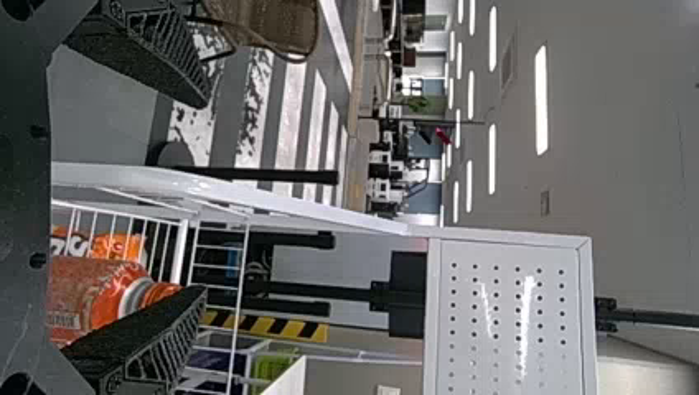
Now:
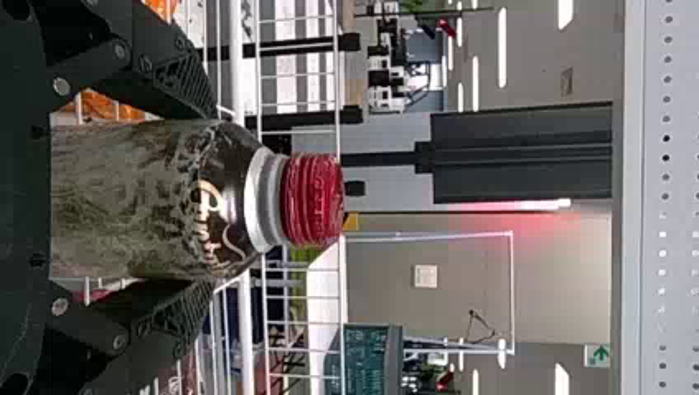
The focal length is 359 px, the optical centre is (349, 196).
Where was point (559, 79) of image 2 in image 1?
[539, 199]
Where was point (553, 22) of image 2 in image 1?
[533, 146]
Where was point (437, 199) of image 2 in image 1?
[392, 334]
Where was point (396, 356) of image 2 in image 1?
out of view
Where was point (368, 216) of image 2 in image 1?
[337, 329]
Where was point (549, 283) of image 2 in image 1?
out of view
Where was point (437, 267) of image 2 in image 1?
[399, 390]
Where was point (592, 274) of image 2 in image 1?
out of view
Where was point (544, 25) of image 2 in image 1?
[526, 147]
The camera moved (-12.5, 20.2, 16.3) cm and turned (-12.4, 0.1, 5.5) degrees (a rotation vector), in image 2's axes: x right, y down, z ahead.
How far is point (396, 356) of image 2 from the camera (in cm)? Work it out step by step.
In image 1: out of view, so can't triangulate
Depth: about 124.0 cm
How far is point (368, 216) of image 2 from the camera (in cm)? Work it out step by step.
In image 1: (337, 329)
Lens distortion: small
Corrected for the turn = (337, 329) rotated by (12.4, -0.1, -5.5) degrees = (346, 247)
Shift in y = 247 - 216 = 31 px
Pixels from centre = 247 - 196 = 51 px
Depth = (focal length * move down - pixels from centre * move ahead) / shift = (359 * 20.2 - 51 * 16.3) / 31 = (7251.8 - 831.3) / 31 = 6420.5 / 31 = 207.1 cm
